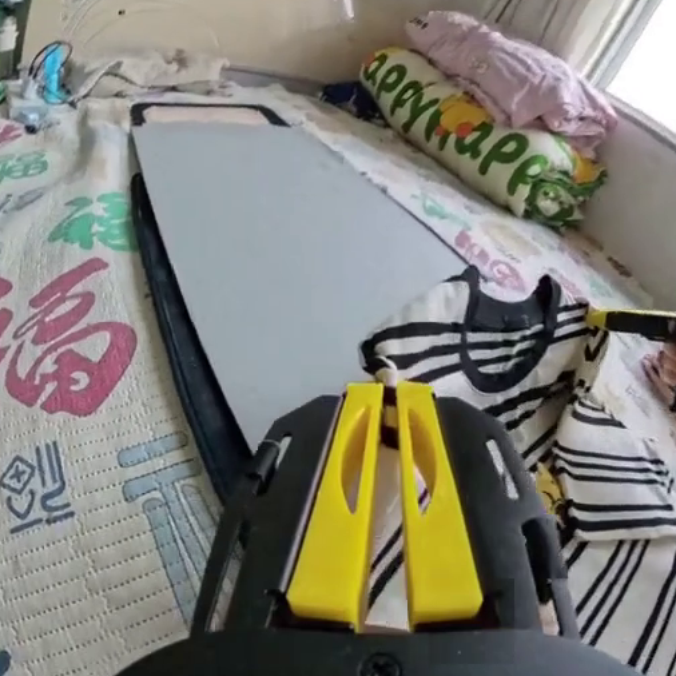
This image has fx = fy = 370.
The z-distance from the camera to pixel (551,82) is 987 mm.
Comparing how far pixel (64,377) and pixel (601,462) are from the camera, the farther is pixel (601,462).
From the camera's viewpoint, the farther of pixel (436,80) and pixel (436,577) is pixel (436,80).
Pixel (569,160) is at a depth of 1126 mm.
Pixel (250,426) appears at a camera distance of 311 mm.
